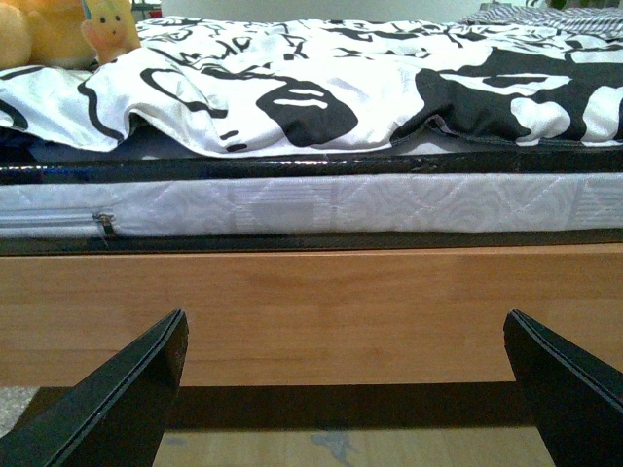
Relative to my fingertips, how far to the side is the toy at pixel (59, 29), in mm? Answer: left 234
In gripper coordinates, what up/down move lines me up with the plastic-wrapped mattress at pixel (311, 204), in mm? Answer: down 63
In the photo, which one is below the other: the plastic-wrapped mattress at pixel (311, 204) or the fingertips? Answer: the fingertips
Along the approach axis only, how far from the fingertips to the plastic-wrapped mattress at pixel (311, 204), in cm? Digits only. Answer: 20.6
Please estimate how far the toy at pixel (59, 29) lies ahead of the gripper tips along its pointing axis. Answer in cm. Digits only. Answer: 31.4
